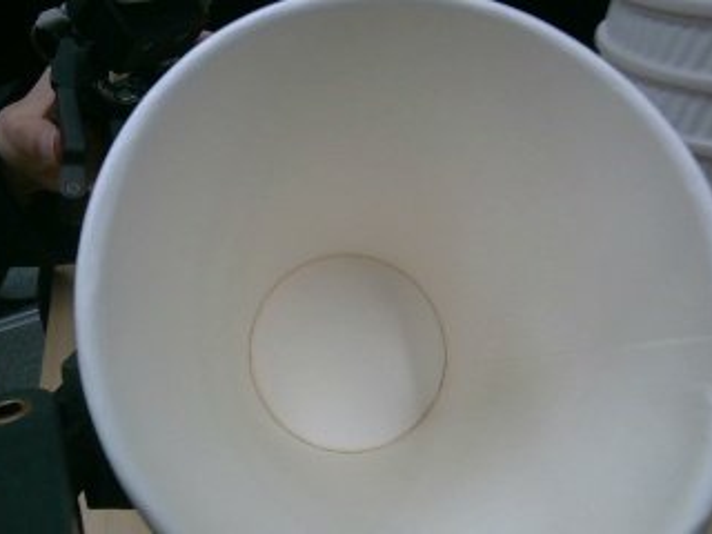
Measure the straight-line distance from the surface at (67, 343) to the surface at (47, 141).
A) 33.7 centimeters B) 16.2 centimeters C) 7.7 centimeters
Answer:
B)
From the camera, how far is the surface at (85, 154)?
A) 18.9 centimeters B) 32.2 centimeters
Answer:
A)
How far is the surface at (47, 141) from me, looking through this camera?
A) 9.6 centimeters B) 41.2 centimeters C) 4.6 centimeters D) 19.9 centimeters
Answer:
D)
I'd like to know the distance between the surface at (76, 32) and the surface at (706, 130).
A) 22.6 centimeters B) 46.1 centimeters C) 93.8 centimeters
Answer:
A)
